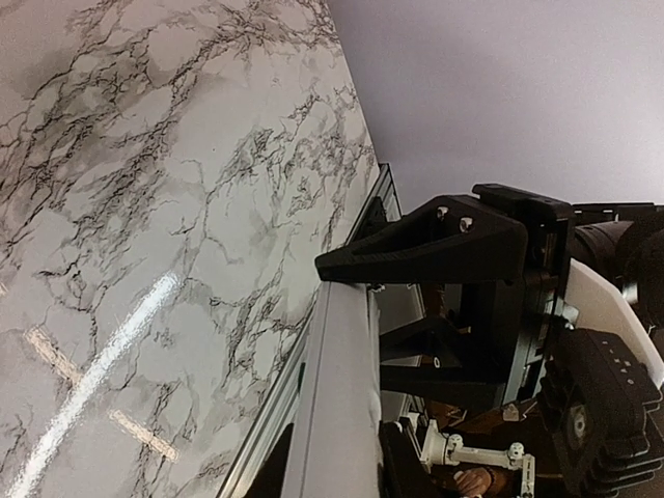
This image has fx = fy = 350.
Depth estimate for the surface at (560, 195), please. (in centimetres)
62.4 cm.
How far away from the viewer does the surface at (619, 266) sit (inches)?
5.8 in.
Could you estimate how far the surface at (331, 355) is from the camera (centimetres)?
9.0 cm.
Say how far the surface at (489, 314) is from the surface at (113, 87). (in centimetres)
28.1 cm.
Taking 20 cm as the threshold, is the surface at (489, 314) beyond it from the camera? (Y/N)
N.
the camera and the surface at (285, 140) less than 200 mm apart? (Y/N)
N.
